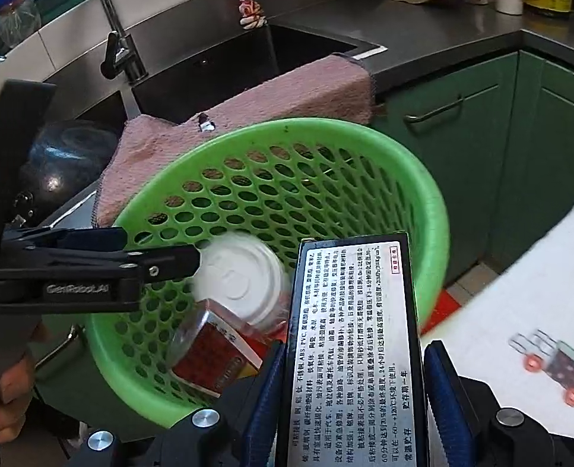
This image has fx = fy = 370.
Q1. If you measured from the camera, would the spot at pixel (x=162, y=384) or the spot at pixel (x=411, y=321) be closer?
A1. The spot at pixel (x=411, y=321)

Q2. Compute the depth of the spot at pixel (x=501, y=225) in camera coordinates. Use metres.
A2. 0.83 metres

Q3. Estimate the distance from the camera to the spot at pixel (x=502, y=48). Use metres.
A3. 0.52 metres

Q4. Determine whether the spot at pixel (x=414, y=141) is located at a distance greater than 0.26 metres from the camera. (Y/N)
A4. Y

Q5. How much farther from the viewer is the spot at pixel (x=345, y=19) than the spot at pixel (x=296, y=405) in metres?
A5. 0.54 metres

